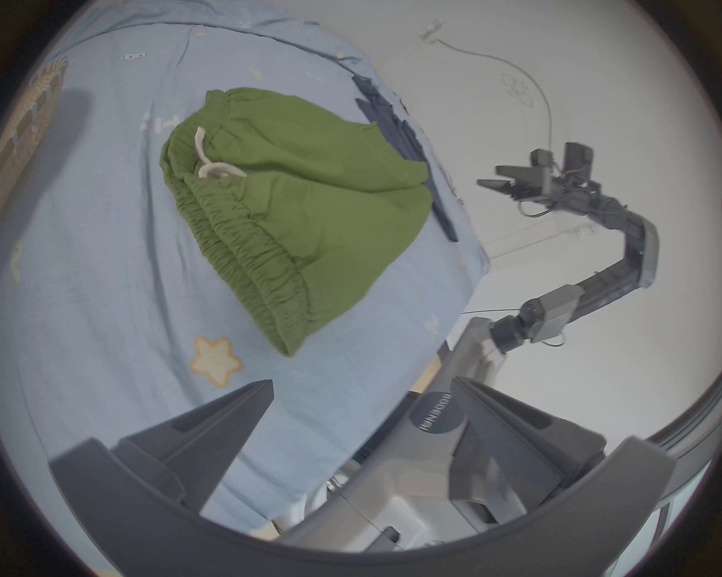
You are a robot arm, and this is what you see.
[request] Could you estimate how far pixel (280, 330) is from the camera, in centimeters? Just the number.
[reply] 12.2
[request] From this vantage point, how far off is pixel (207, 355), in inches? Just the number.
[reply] 4.3
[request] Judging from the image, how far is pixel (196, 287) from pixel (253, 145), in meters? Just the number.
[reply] 0.131
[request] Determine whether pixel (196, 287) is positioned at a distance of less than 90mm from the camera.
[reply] No.
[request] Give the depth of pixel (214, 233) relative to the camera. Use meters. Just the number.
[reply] 0.104
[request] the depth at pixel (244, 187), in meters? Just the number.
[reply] 0.121
